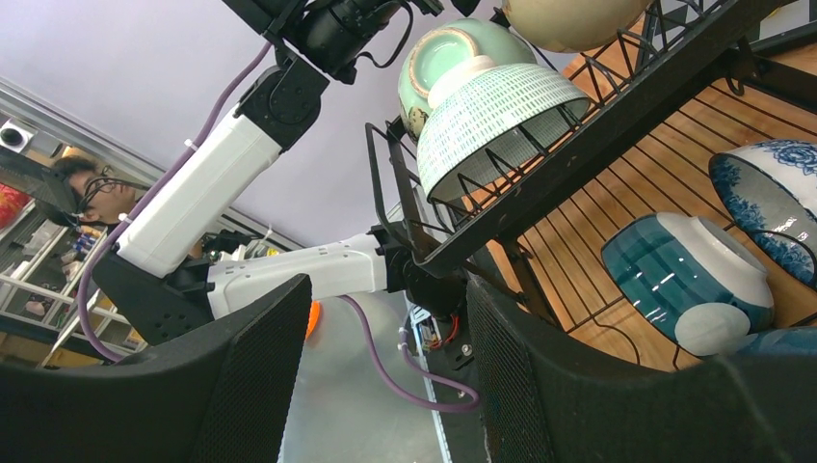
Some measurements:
longest dimension the large white bowl @ [512, 96]
(1) 4.7 cm
(2) 9.3 cm
(3) 6.6 cm
2
Can I get the width of the large white bowl @ [512, 96]?
(1) 1.1 cm
(2) 1.9 cm
(3) 3.3 cm
(4) 5.7 cm
4
Estimate the camera's range to the rack @ [673, 86].
(1) 61.5 cm
(2) 34.5 cm
(3) 10.8 cm
(4) 19.3 cm
4
Which object lies further away from the lens, the large white bowl @ [512, 96] or the teal bowl @ [469, 38]?
(1) the large white bowl
(2) the teal bowl
2
